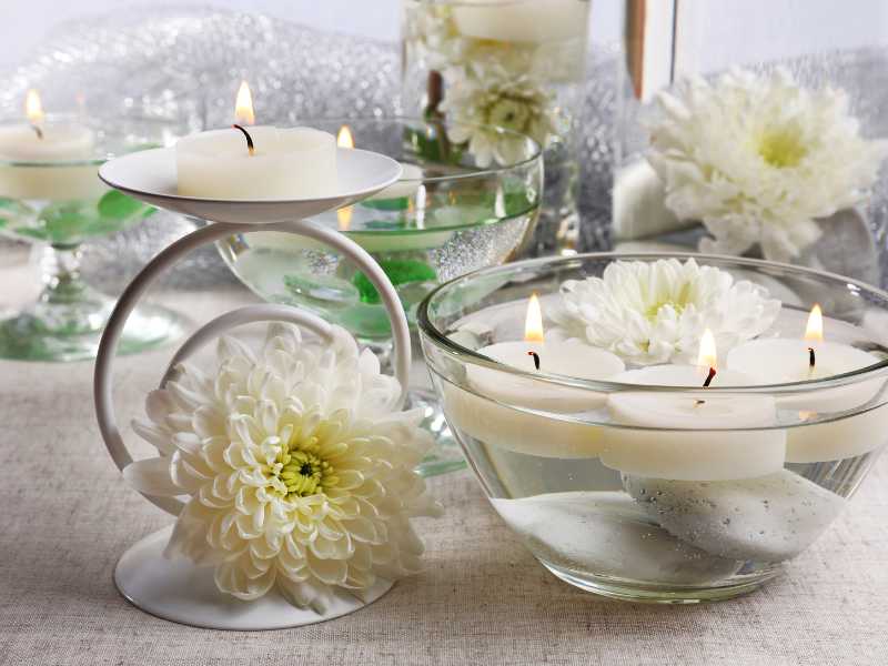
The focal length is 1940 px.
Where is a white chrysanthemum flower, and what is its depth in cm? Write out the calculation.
Location: (289, 468)
Endpoints: (151, 393), (422, 546)
Size in the image = √((422 - 151)² + (546 - 393)²) = 311 px
Actual size ≈ 8.0 cm
Distance = focal length · actual size / size in the image = 1940 · 8.0 / 311 = 49.9 cm
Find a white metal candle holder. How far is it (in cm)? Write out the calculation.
Location: (230, 219)
Endpoints: (193, 625), (253, 202)
Size in the image = √((253 - 193)² + (625 - 202)²) = 427 px
Actual size ≈ 11.2 cm
Distance = focal length · actual size / size in the image = 1940 · 11.2 / 427 = 50.9 cm
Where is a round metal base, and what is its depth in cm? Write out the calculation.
Location: (203, 595)
Endpoints: (114, 575), (379, 597)
Size in the image = √((379 - 114)² + (597 - 575)²) = 266 px
Actual size ≈ 7.0 cm
Distance = focal length · actual size / size in the image = 1940 · 7.0 / 266 = 51.1 cm
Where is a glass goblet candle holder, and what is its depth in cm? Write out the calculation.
Location: (402, 238)
Endpoints: (272, 301), (535, 144)
Size in the image = √((535 - 272)² + (301 - 144)²) = 306 px
Actual size ≈ 9.4 cm
Distance = focal length · actual size / size in the image = 1940 · 9.4 / 306 = 59.6 cm
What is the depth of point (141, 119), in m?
0.755
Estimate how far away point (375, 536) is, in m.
0.503
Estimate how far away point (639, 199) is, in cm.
74.8
